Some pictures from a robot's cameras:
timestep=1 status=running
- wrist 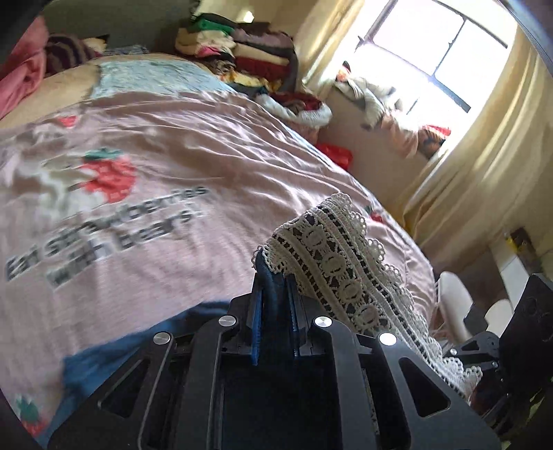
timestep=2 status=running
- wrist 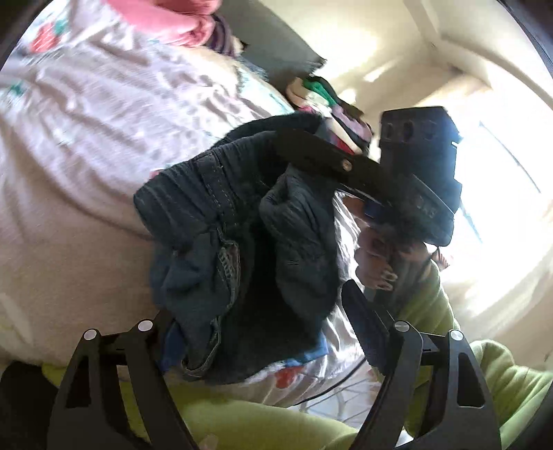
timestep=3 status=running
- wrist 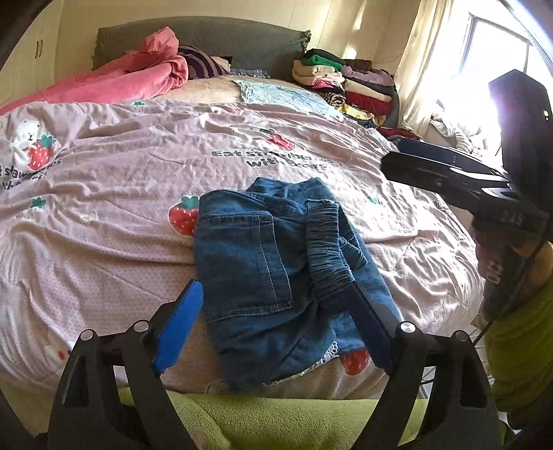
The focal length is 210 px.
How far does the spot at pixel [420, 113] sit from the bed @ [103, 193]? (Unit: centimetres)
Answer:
211.8 centimeters.
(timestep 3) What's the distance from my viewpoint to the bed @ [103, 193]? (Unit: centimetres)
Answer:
23.0 centimeters.
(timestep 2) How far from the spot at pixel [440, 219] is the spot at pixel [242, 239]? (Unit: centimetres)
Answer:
11.1 centimeters.
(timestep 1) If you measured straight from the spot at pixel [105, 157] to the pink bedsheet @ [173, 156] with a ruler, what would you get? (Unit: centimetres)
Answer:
10.1 centimeters.
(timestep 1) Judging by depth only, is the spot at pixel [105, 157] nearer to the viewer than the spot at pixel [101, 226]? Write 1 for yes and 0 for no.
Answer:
0
